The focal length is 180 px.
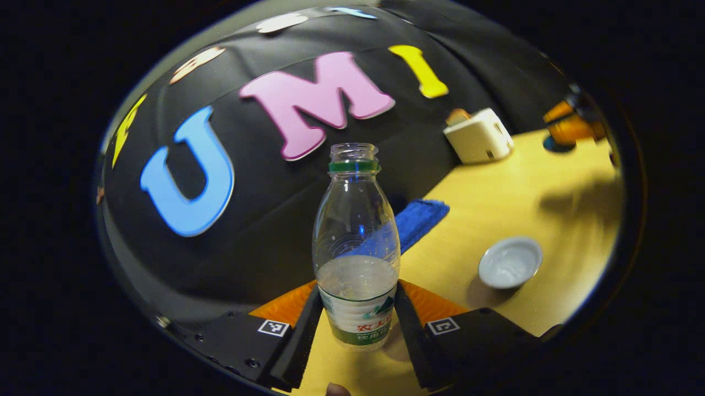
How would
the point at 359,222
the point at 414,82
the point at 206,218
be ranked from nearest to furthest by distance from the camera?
the point at 359,222, the point at 206,218, the point at 414,82

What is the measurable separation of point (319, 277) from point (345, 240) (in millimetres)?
38

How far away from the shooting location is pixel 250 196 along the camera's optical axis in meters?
0.376

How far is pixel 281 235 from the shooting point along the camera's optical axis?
422 mm

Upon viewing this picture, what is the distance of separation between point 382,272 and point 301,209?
1.184 feet

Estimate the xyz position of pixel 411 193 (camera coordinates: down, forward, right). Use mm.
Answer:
(-27, 529, 168)

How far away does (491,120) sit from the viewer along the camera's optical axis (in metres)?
0.359

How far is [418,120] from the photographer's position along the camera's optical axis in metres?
0.487

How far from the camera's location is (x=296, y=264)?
1.495 feet

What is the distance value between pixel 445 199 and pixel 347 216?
0.452m

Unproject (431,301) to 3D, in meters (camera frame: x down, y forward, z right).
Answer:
(0.074, 0.092, 0.049)

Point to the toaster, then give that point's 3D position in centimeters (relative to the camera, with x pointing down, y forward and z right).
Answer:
(479, 136), at (-22.7, 41.2, 37.4)

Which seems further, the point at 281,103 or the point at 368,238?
the point at 281,103

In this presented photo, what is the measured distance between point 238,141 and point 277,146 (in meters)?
0.108

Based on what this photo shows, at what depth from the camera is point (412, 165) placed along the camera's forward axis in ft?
1.677

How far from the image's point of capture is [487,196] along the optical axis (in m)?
0.342

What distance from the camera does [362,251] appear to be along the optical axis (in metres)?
0.096

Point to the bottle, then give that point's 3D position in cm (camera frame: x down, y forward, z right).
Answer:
[358,249], at (3.0, 9.5, 0.1)
